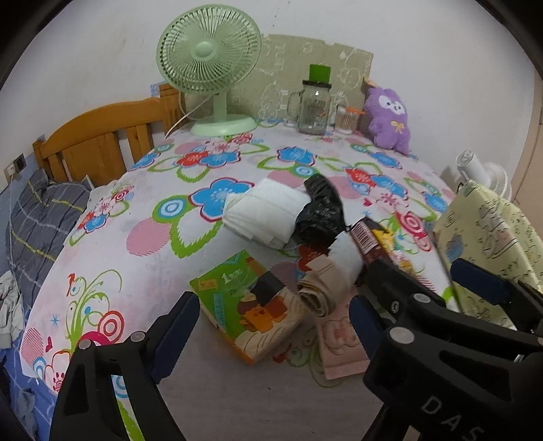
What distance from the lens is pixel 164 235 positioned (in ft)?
0.663

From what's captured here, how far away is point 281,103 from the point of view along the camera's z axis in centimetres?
53.2

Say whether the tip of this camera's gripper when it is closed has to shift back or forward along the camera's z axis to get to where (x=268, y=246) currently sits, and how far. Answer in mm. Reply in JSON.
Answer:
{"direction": "forward", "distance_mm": 69}

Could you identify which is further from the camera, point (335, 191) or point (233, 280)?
point (335, 191)

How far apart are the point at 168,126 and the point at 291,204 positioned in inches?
22.06

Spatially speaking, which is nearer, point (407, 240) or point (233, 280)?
point (233, 280)

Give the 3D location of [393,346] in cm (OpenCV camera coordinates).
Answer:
(3.2, 2.9, 4.4)

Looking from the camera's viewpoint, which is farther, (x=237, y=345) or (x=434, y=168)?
(x=434, y=168)

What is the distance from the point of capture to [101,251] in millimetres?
177

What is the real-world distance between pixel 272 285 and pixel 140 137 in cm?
70.9

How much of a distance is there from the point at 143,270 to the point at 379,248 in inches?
8.24

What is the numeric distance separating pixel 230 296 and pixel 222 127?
429 millimetres

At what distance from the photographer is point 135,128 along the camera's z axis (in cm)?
51.8

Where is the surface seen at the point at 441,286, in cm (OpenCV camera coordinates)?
(18.4, 5.4, 17.0)

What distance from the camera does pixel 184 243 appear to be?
0.197 metres

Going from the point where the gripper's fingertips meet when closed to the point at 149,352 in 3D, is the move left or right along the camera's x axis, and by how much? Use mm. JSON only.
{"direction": "left", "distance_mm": 47}

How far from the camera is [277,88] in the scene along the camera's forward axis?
0.498 metres

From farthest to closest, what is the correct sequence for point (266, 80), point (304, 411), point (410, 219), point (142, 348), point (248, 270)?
point (266, 80), point (410, 219), point (248, 270), point (304, 411), point (142, 348)

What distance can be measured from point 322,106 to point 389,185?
0.262 m

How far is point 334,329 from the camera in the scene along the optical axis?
0.438ft

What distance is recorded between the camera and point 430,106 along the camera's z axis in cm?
46.4

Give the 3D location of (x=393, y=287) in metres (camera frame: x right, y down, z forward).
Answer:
(0.054, 0.023, 0.082)

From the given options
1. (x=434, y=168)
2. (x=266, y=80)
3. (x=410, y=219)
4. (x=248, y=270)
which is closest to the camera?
(x=248, y=270)

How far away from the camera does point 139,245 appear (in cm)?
18.9

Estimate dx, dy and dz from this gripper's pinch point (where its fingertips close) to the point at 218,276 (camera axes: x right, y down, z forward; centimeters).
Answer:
(-3.9, -0.7, 1.2)

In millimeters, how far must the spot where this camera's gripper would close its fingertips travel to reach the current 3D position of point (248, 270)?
29

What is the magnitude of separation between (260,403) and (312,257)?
13.3 centimetres
